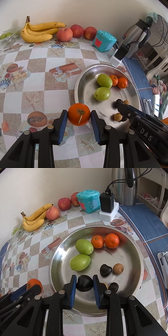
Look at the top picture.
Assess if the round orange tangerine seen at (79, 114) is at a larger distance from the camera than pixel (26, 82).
No
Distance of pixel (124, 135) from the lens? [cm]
6.2 cm, roughly.
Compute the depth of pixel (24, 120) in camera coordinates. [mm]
Somewhere near 141 mm.
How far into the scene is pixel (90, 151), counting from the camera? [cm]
Depth: 14.9 cm.
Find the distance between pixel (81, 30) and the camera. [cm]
Somewhere near 33.5 cm.
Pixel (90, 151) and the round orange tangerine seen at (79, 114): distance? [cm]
It comes to 13.6 cm.
